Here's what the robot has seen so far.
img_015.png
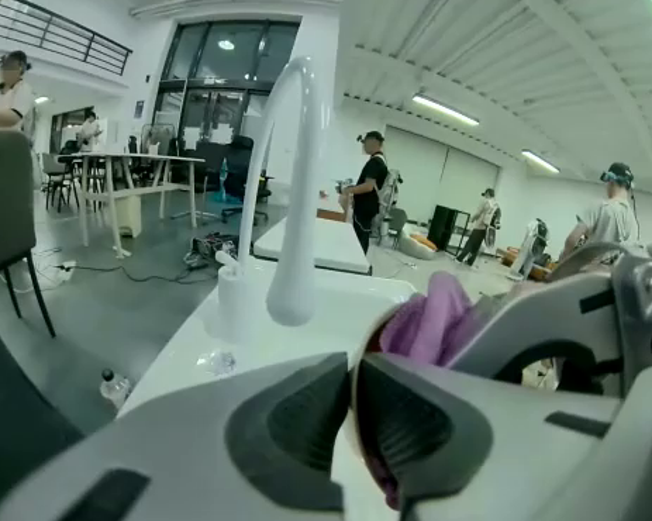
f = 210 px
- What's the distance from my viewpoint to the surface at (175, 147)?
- Its depth is about 4.16 metres.
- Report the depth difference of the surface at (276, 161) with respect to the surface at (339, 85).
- I'd say 1.29 metres.
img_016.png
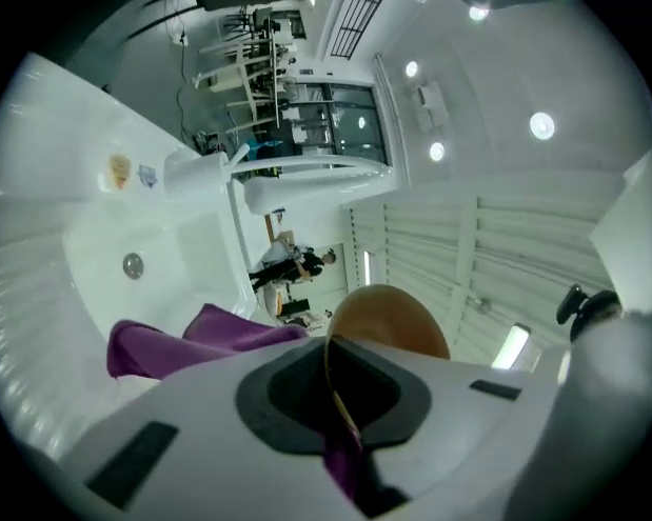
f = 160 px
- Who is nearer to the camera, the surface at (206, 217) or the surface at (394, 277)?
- Closer: the surface at (206, 217)
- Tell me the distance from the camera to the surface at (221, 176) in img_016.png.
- The camera is 0.21 metres from the surface at (221, 176) in img_016.png.
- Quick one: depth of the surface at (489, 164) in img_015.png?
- The depth is 4.05 metres.
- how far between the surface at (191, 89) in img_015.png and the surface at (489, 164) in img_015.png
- Best guess: 7.60 metres.
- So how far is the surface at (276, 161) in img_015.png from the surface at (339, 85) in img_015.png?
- They're about 1.94 metres apart.
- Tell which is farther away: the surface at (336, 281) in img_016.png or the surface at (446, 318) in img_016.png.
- The farther one is the surface at (336, 281) in img_016.png.
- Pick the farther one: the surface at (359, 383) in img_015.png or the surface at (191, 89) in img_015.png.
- The surface at (191, 89) in img_015.png.
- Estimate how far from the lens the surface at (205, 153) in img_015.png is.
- The surface at (205, 153) in img_015.png sits about 2.46 metres away.
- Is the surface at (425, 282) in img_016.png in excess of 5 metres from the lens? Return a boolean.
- False
